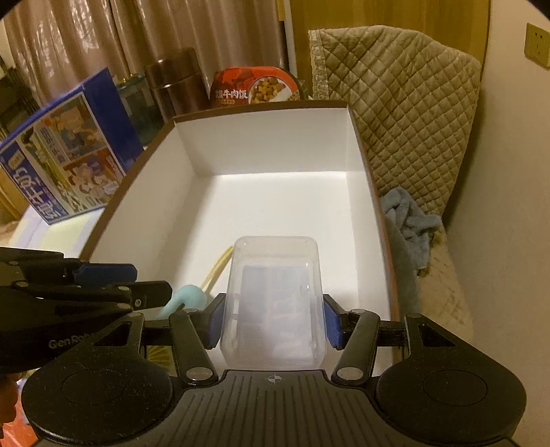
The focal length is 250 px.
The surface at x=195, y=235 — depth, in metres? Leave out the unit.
0.332
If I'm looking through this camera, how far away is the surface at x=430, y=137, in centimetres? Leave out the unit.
50.0
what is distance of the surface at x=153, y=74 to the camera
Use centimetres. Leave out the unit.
38.1
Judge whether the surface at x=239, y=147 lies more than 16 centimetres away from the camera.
Yep.
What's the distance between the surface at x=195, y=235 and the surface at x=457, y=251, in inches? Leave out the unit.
31.0
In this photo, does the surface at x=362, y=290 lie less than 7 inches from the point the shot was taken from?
Nope.
